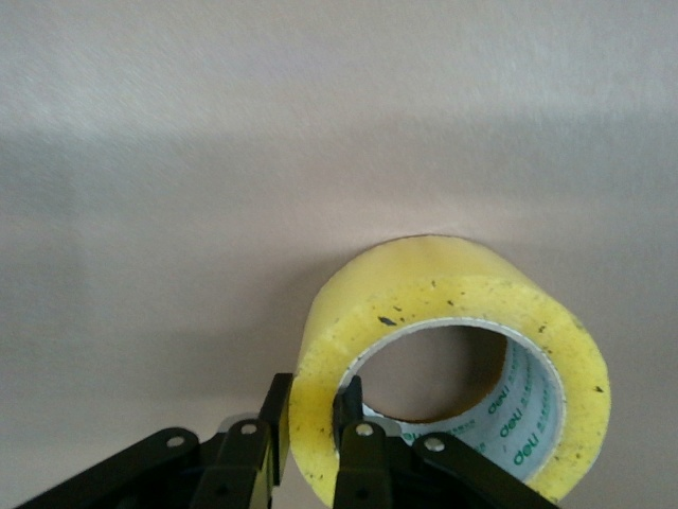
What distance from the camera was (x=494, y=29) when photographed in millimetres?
146

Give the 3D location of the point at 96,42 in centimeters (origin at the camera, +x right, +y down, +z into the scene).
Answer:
(-8.8, -7.8, 14.6)

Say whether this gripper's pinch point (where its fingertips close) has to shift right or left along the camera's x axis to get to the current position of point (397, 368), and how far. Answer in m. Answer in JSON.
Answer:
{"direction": "right", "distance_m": 0.035}

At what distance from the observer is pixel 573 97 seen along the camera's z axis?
0.152 metres

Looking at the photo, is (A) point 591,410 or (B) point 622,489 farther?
(B) point 622,489

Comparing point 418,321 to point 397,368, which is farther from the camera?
point 397,368

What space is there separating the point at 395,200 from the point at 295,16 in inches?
2.98

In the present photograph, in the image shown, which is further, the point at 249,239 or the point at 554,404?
the point at 249,239

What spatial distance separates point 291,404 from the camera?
13.8 cm

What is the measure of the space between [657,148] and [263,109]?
0.500ft

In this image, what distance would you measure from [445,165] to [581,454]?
0.378 ft

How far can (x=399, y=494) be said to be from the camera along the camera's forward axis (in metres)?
0.108

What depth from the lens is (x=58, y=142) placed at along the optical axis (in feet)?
0.512

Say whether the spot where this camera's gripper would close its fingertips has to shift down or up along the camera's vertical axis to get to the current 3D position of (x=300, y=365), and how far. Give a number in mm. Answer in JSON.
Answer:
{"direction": "up", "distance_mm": 27}

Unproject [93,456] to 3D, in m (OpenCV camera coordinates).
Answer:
(-0.122, 0.097, 0.199)

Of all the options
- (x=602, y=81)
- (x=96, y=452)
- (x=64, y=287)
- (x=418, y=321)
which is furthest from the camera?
(x=96, y=452)

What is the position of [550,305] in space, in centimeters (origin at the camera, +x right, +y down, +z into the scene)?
(6.4, 1.4, 12.6)

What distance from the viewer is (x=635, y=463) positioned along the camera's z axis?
201 mm

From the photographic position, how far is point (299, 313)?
177 millimetres

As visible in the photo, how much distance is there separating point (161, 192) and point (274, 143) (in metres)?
0.049

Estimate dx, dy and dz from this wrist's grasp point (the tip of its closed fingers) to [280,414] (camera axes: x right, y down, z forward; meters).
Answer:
(-0.010, -0.012, -0.032)

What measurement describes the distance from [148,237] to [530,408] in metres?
0.167

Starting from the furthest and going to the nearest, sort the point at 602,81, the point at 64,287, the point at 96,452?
the point at 96,452 → the point at 64,287 → the point at 602,81

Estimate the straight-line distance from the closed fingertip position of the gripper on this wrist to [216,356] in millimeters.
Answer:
53

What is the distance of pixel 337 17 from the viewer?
5.68 inches

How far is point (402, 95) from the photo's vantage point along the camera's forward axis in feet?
0.499

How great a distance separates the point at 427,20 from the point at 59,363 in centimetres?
21.0
